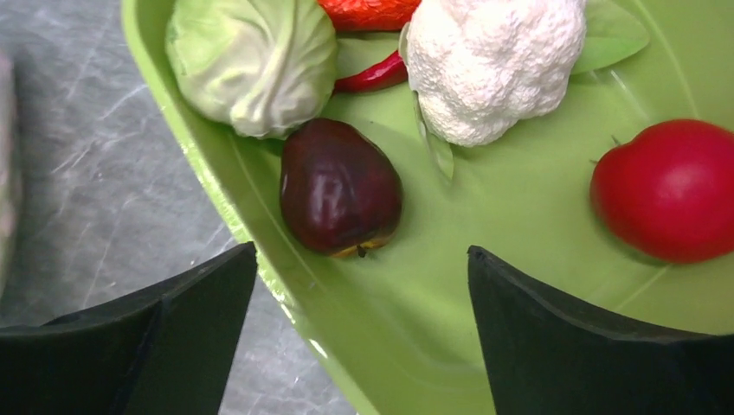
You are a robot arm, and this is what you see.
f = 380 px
* **the red pepper at (386, 73) offset left or right of the gripper:** 14 millimetres right
* **jaw tip to the red tomato at (664, 175) distance:** 168 millimetres
* **fingertip advance needed to reach the green cabbage at (251, 47):** 100 millimetres
* **TCP lateral offset to the green cabbage at (251, 47):** 56 millimetres left
